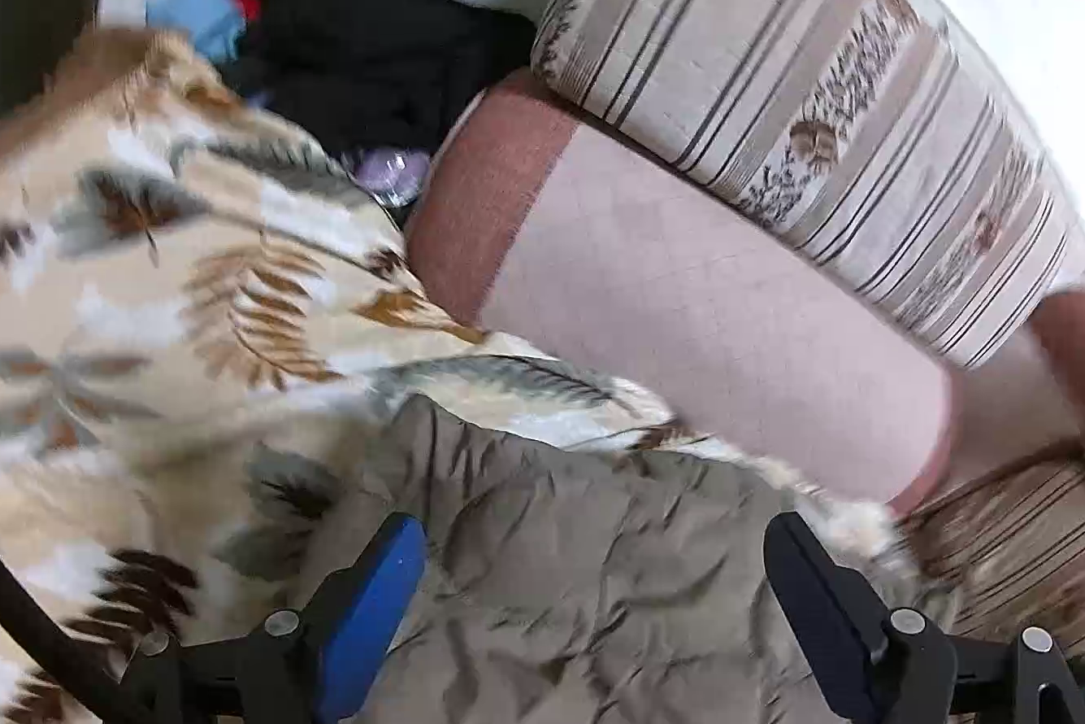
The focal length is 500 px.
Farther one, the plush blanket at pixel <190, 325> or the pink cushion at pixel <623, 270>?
The pink cushion.

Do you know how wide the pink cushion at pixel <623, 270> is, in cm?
20 centimeters.

